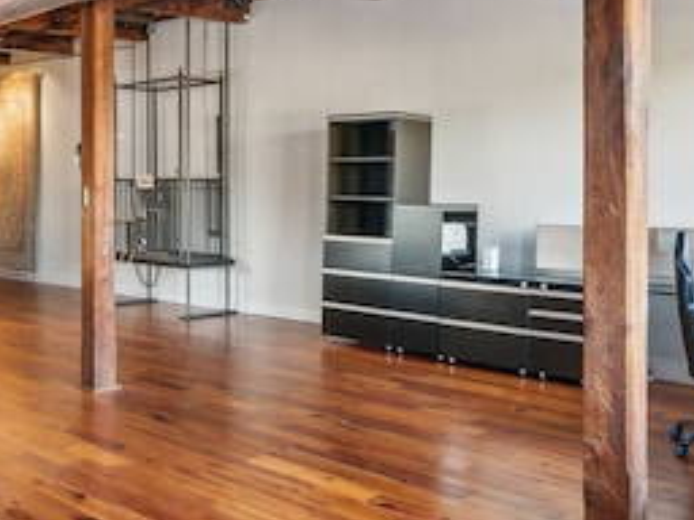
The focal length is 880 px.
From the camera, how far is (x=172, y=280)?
10.2 meters

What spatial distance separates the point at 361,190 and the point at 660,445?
3515 millimetres

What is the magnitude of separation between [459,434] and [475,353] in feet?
6.29

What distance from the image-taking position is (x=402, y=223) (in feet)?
24.9

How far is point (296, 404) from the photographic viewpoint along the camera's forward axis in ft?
19.3

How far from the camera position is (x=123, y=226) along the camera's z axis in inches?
406

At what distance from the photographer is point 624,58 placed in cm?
364

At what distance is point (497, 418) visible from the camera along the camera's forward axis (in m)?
5.83

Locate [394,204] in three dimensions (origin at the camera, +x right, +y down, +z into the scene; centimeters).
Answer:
(35, -49, 767)

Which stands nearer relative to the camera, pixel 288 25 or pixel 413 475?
pixel 413 475

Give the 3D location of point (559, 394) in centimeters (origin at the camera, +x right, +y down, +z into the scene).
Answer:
(139, 90, 660)

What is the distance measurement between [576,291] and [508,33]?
88.7 inches

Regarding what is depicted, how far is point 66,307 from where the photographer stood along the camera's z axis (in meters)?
9.58

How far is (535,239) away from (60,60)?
676 cm

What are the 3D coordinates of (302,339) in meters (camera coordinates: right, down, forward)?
(-0.45, 0.71, 8.17)

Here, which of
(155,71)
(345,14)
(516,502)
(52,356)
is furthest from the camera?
(155,71)

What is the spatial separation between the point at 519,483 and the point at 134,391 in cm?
267

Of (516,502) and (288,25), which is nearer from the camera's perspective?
(516,502)

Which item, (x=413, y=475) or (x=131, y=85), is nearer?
(x=413, y=475)

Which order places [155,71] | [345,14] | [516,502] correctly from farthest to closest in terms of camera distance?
[155,71] → [345,14] → [516,502]

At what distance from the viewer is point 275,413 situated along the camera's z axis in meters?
5.64

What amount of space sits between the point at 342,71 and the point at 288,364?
309 cm

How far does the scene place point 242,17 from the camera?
873cm
